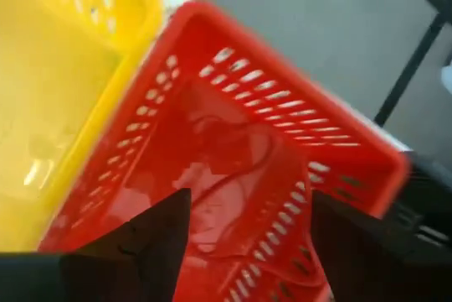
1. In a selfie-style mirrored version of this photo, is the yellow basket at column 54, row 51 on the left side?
no
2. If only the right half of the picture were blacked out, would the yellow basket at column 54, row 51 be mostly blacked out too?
no
